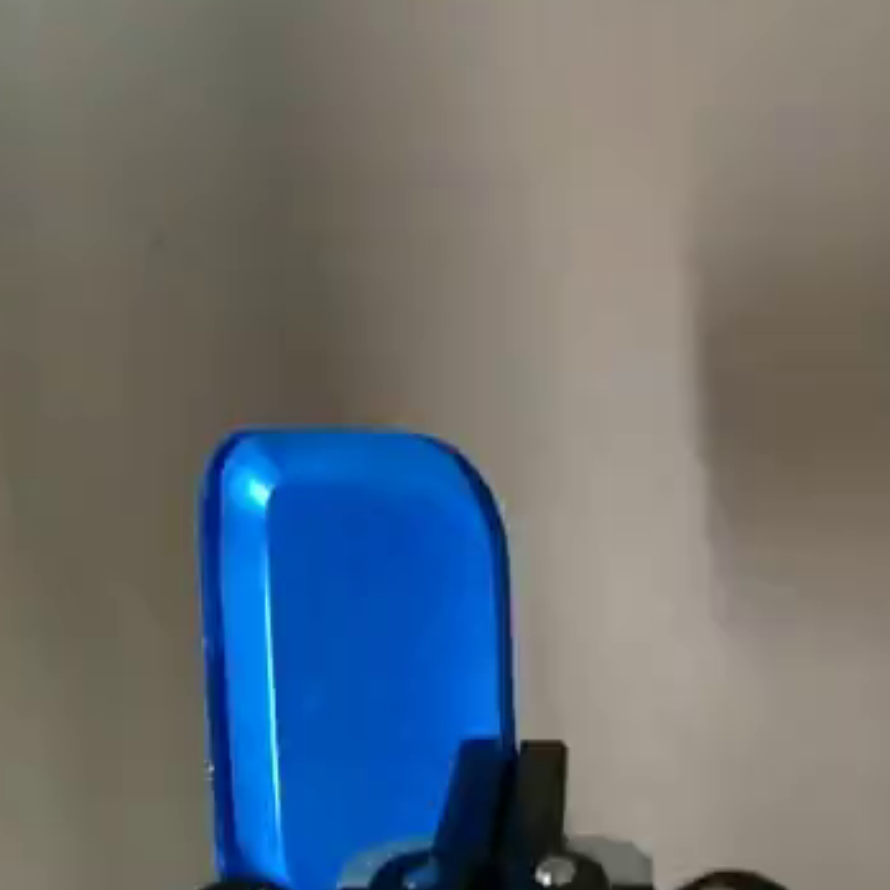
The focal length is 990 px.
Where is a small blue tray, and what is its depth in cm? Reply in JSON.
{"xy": [353, 541], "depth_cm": 16.7}
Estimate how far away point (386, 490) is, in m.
0.165
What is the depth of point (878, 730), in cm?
27.0
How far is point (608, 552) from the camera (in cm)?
30.3
